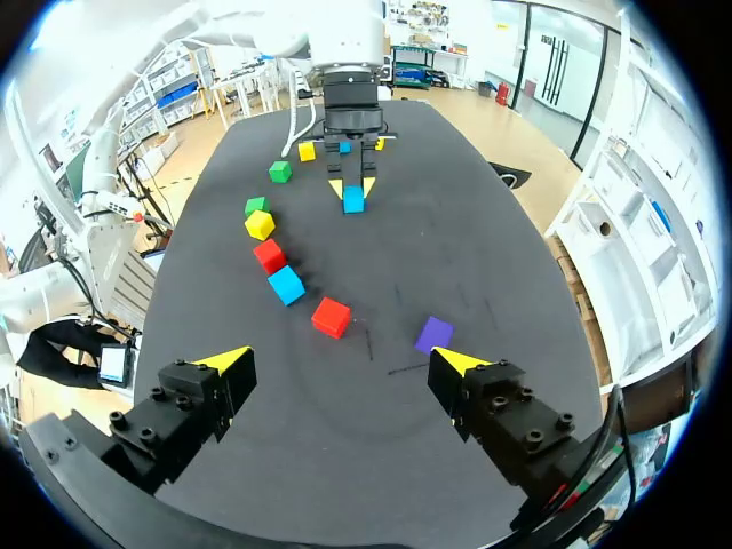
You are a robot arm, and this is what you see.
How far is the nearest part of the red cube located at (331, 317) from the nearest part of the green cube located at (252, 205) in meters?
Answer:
0.187
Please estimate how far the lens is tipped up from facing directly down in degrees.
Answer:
31
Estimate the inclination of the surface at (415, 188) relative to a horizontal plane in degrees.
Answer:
0
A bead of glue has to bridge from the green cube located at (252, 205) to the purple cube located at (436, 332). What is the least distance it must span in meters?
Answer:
0.283
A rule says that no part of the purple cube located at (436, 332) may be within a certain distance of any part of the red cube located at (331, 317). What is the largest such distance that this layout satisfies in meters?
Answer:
0.074
